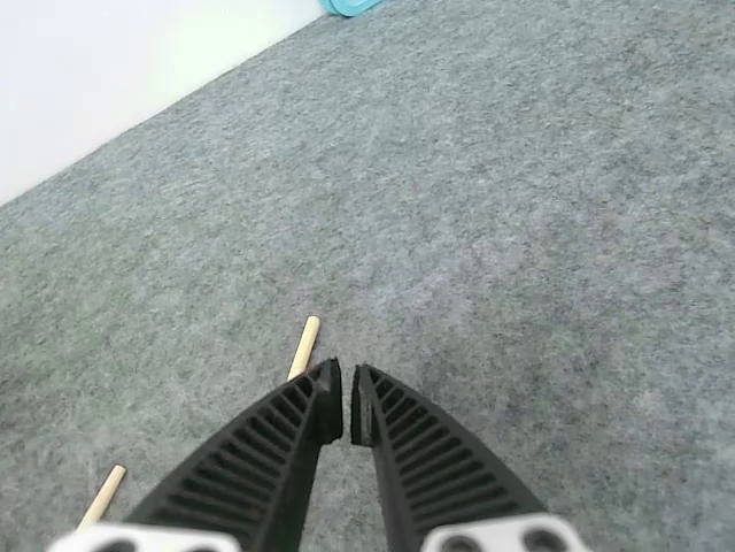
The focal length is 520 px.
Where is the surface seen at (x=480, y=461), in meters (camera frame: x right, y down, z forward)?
(0.020, 0.032, 0.088)

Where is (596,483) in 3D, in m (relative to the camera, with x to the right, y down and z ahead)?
(0.071, 0.065, 0.159)

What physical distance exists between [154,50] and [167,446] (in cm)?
28.9

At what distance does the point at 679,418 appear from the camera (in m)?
0.162

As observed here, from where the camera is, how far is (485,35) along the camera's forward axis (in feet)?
0.993

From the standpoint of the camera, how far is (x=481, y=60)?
0.952 feet

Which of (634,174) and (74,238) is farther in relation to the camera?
(74,238)

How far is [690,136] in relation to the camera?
22.1cm

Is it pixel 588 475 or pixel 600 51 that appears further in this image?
pixel 600 51

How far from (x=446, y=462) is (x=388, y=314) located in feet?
0.412

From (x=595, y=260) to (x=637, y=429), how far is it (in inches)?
2.57

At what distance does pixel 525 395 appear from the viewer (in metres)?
0.180

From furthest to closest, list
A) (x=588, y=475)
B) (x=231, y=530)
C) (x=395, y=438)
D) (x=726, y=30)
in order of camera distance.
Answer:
(x=726, y=30) → (x=588, y=475) → (x=395, y=438) → (x=231, y=530)

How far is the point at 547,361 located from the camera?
0.604ft

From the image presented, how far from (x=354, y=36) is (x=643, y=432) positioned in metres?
0.290

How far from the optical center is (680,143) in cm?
22.0

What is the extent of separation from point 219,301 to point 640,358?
0.568 ft

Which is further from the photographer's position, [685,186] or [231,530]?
[685,186]

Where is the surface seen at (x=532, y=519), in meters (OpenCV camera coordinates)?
(0.024, 0.035, 0.075)

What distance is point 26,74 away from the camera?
34.9cm

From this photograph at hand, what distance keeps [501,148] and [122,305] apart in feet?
0.654

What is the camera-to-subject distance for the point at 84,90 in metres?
0.371

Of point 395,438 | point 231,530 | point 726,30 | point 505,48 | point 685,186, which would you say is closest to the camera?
point 231,530
